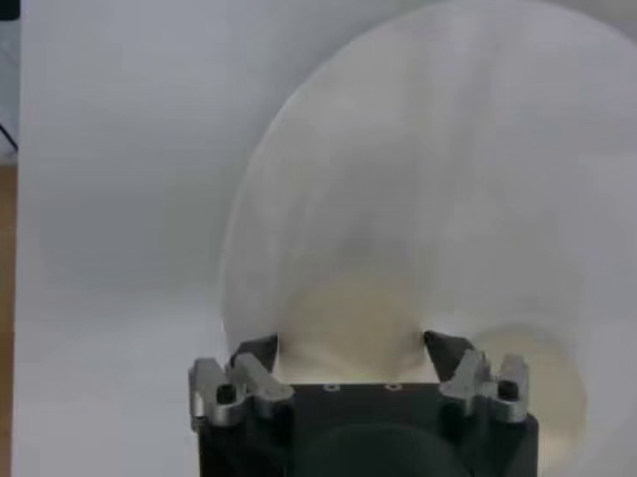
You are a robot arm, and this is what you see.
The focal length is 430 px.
A straight line from the plate seen at (498, 156) to the spot at (77, 114) would be 229 mm long.
A straight line from the spot at (297, 53) to the spot at (387, 279) would be 133 mm long.
A straight line from the spot at (292, 84) to the spot at (144, 183) would be 95 mm long.
A straight line from the spot at (519, 232) to the spot at (548, 432) would be 129 mm long.
In this image, the depth of the plate seen at (498, 156) is roughly 245 mm.
In this image, the depth of the spot at (297, 53) is roughly 234 mm.
